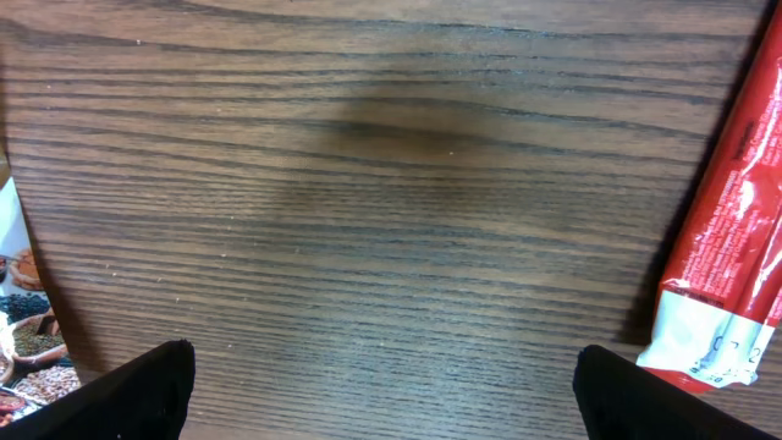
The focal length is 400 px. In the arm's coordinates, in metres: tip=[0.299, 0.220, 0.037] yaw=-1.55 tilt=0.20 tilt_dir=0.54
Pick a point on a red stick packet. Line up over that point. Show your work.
Red stick packet: pixel (717, 317)
Spot straight below the gripper: (400, 286)
Error right in the picture ≈ 0.091 m
Error up in the picture ≈ 0.003 m
Picture right, in the arm's axes = (cos(yaw), sin(yaw)) = (cos(-1.55), sin(-1.55)) = (0.021, -1.000)
Picture up, in the arm's axes = (-sin(yaw), cos(yaw)) = (1.000, 0.021)
Move = error right × picture right + error up × picture up = 0.091 × (0.021, -1.000) + 0.003 × (1.000, 0.021) = (0.005, -0.091) m
New position = tip + move = (0.299, 0.220) + (0.005, -0.091) = (0.304, 0.129) m
Distance to move = √(0.005² + (-0.091)²) = 0.091 m
Lined up before moving (within 0.02 m)? 0.091 ≥ 0.02, so no
